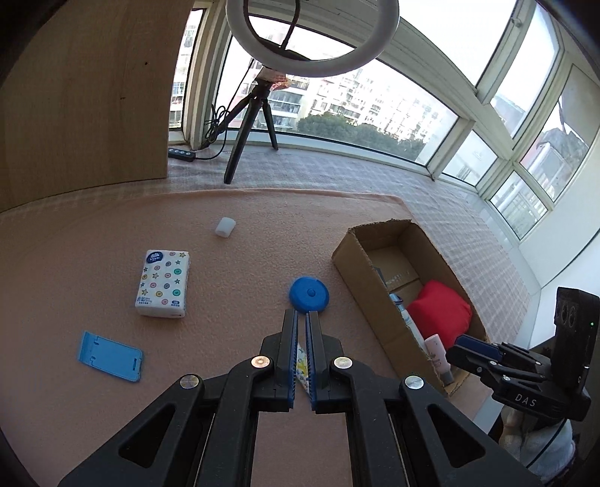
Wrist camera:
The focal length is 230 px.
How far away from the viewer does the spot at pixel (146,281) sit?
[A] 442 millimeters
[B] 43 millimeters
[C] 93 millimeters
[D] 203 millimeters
D
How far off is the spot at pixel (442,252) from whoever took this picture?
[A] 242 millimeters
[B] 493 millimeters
B
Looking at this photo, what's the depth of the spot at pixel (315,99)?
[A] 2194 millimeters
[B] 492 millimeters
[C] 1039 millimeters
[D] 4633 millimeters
B
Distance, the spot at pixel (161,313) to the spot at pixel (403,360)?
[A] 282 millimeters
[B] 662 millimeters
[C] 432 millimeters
A
